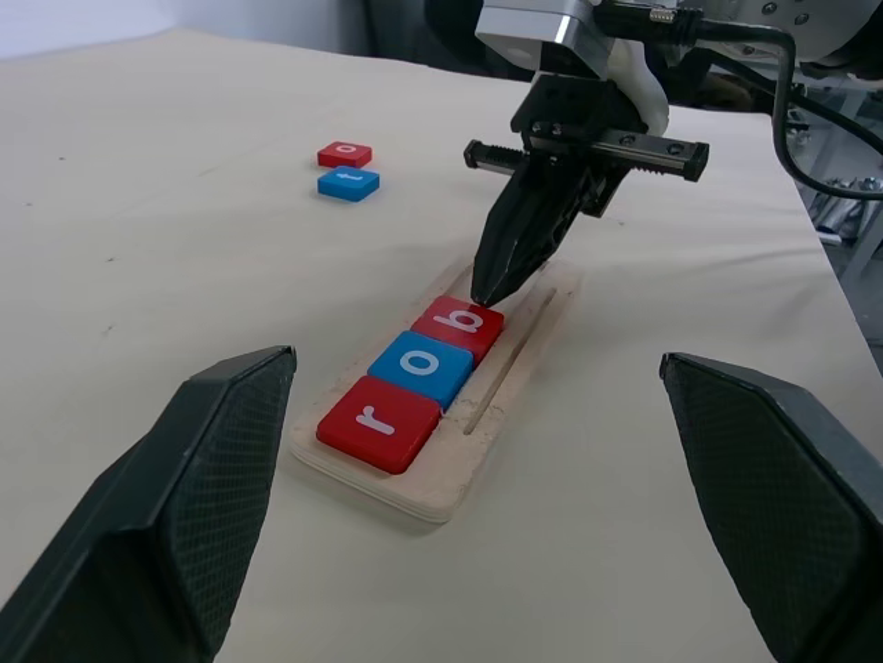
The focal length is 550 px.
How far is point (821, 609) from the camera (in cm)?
6.1
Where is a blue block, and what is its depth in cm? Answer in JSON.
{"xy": [428, 366], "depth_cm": 19.4}
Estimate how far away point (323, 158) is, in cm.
38.4
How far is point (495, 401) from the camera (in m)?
0.188
